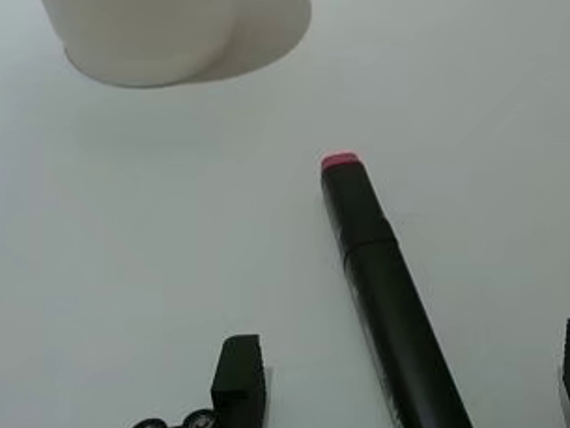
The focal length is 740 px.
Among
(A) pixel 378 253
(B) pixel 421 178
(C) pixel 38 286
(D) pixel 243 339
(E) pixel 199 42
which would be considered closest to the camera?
(D) pixel 243 339

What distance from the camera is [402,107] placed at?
0.866 feet

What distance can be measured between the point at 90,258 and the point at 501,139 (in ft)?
0.460

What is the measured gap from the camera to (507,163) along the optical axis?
24.6 centimetres

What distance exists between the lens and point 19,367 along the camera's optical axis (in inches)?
8.17

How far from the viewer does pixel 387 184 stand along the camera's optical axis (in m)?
0.242

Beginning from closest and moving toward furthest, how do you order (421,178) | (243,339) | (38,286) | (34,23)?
(243,339) < (38,286) < (421,178) < (34,23)

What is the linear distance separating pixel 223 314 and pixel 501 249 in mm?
86

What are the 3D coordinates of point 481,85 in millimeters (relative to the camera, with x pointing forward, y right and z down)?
(270, 74, -49)

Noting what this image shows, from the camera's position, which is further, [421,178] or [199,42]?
[199,42]

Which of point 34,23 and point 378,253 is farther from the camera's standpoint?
point 34,23

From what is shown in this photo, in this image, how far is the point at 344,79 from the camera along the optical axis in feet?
0.895

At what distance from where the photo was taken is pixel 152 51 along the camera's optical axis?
0.262 meters

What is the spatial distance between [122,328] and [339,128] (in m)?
0.098

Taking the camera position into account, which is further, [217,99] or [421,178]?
[217,99]

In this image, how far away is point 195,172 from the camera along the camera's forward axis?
0.247 metres

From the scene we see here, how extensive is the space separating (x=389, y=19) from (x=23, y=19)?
14.4 cm

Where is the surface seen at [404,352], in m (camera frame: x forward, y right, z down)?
(0.174, 0.028, 0.032)

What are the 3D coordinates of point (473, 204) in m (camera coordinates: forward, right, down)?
(0.236, 0.062, -0.003)

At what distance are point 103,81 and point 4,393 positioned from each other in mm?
117

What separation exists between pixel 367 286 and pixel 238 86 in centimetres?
11.1

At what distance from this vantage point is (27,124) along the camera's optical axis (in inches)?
10.33

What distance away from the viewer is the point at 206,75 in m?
0.277
